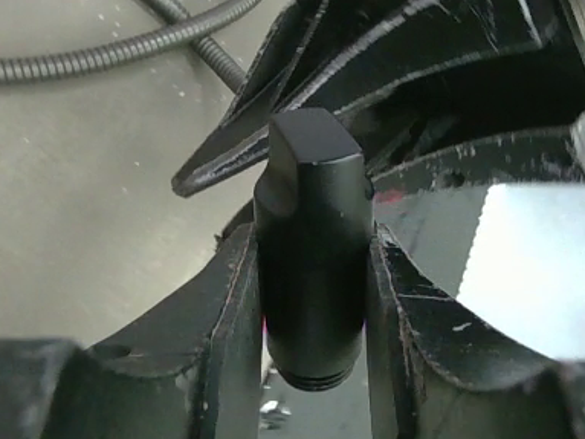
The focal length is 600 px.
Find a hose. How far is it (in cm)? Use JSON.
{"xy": [46, 71], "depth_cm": 32.1}
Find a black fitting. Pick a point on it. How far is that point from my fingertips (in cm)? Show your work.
Where the fingertips would meet: at (315, 240), depth ≈ 14.9 cm
Black fitting: at (312, 285), depth ≈ 12.2 cm
Ahead = object depth - fingertip depth = 12.2 - 14.9 = -2.7 cm
Right of the fingertips ≈ -0.1 cm
Down from the fingertips ≈ 0.6 cm
Total distance = √(ahead² + right² + down²) = √((-2.7)² + (-0.1)² + 0.6²) = 2.8 cm
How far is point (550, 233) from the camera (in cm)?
53.7
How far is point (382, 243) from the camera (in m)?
0.129
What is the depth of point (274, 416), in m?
0.343
